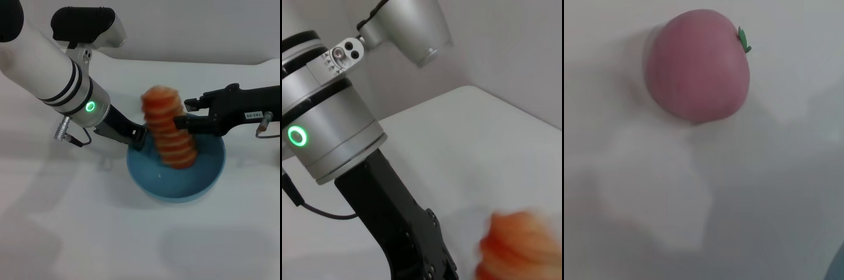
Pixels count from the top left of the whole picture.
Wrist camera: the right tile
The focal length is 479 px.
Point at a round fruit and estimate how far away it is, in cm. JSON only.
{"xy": [699, 64], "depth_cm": 24.6}
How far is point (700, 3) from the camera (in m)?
0.318
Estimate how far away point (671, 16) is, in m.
0.308
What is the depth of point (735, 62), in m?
0.255
